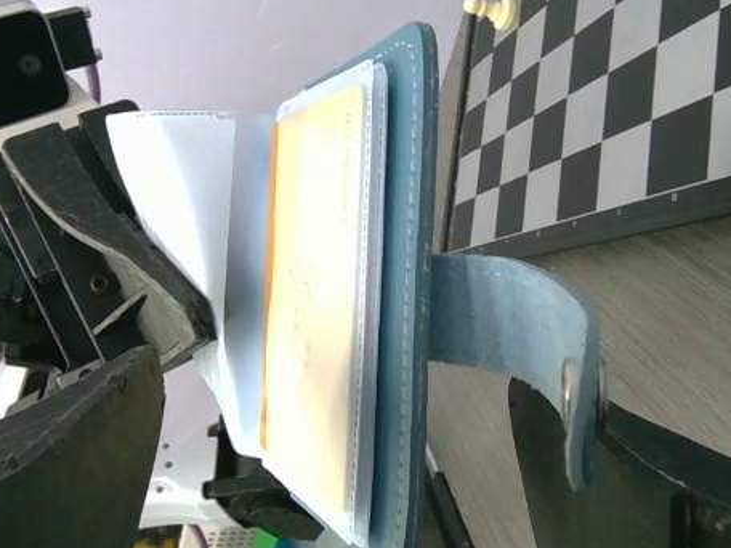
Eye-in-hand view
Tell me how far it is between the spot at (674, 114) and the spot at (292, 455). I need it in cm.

23

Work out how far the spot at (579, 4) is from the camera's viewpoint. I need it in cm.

38

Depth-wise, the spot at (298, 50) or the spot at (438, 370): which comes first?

spot at (438, 370)

